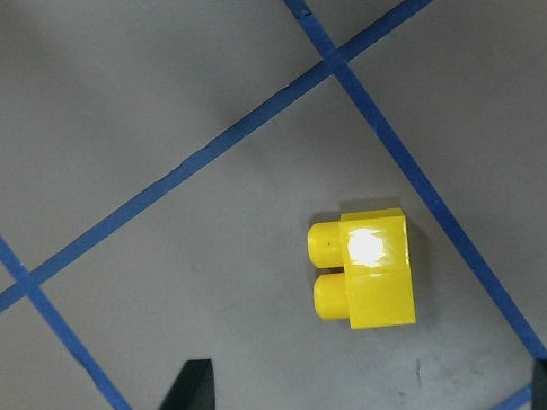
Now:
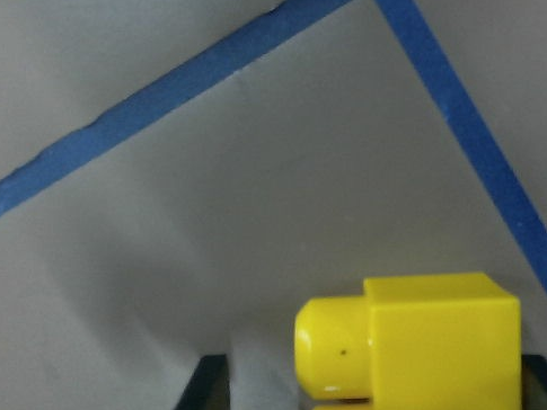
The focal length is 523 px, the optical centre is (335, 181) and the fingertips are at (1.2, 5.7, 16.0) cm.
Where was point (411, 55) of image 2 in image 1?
[356, 103]
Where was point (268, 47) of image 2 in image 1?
[287, 105]
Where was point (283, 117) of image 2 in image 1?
[296, 137]
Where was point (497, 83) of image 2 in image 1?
[400, 114]
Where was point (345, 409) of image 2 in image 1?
[333, 273]
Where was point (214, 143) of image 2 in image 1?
[263, 152]
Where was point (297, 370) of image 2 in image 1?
[309, 256]
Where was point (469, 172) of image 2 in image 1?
[390, 158]
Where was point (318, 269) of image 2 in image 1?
[318, 210]
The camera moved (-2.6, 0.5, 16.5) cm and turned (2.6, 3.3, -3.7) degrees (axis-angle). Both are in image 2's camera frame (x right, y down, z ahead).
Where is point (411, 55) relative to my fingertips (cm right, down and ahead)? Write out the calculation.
Same point in image 1: (356, 103)
Lens distortion: small
Corrected for the turn = (356, 103) rotated by (-2.6, -3.3, 3.7) degrees = (330, 128)
Disparity in x = 330 − 411 = -81 px
Pixels from centre = 330 − 335 = -5 px
Depth = (focal length × move right − pixels from centre × move ahead) ÷ disparity = (523 × (-2.6) − (-5) × 16.5) ÷ (-81) = (-1359.8 − (-82.5)) ÷ (-81) = -1277.3 ÷ (-81) = 15.8 cm
Right of the camera = (x − centre x) × depth ÷ focal length = (411 − 335) × 15.8 ÷ 523 = 2.3 cm
Down from the camera = (y − centre y) × depth ÷ focal length = (55 − 181) × 15.8 ÷ 523 = -3.8 cm
From the fingertips = (right, down, depth) − fingertips = (2.3, -3.8, 15.8) − (1.2, 5.7, 16.0) = (1.1, -9.5, -0.2) cm
Is that point where the fingertips would close? no
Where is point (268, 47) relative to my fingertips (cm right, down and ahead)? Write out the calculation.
Same point in image 1: (287, 105)
Lens distortion: small
Corrected for the turn = (287, 105) rotated by (-2.6, -3.3, 3.7) degrees = (261, 125)
Disparity in y = 125 − 47 = 78 px
Pixels from centre = 125 − 181 = -56 px
Depth = (focal length × move down − pixels from centre × move ahead) ÷ disparity = (523 × 0.5 − (-56) × 16.5) ÷ 78 = (261.5 − (-924)) ÷ 78 = 1185.5 ÷ 78 = 15.2 cm
Right of the camera = (x − centre x) × depth ÷ focal length = (268 − 335) × 15.2 ÷ 523 = -1.9 cm
Down from the camera = (y − centre y) × depth ÷ focal length = (47 − 181) × 15.2 ÷ 523 = -3.9 cm
From the fingertips = (right, down, depth) − fingertips = (-1.9, -3.9, 15.2) − (1.2, 5.7, 16.0) = (-3.1, -9.6, -0.8) cm
Is that point where the fingertips would close? no
